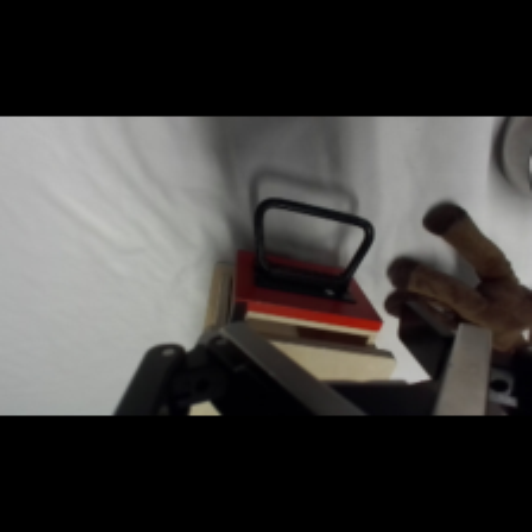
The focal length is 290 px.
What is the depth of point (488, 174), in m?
0.273
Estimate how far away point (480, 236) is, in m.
0.270
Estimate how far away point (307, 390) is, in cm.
7.7
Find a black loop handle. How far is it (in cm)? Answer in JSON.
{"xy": [338, 286], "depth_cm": 25.8}
